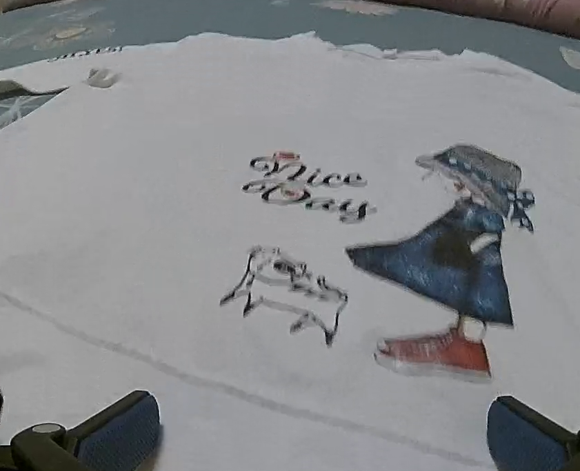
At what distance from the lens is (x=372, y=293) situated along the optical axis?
195 mm

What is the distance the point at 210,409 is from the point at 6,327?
0.095m

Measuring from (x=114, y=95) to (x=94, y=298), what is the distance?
0.261m

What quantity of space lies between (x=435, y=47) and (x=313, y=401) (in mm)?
529

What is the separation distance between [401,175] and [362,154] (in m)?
0.031

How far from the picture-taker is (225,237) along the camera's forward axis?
226mm

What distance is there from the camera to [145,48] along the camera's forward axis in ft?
1.779

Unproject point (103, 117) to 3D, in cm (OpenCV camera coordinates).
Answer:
(-14.0, -9.0, 36.0)

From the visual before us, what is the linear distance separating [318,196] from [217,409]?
13.2 centimetres

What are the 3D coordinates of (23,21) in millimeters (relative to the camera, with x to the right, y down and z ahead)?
(-552, -450, 891)

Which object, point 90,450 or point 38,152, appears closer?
point 90,450

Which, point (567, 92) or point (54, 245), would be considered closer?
point (54, 245)

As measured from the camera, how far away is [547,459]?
9.4cm

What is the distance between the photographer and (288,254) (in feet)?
0.708

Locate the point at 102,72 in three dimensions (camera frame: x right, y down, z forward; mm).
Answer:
(-177, -156, 446)

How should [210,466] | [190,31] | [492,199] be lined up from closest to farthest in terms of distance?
[210,466] < [492,199] < [190,31]

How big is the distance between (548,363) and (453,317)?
0.040 m

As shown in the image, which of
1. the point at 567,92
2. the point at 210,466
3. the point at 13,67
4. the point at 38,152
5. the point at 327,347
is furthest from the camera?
the point at 13,67

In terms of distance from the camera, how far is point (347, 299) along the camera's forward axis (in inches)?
7.54

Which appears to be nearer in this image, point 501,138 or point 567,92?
point 501,138

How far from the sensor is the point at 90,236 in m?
0.228

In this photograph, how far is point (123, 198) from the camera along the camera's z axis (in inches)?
10.06

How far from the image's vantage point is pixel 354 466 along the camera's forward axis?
13.3cm
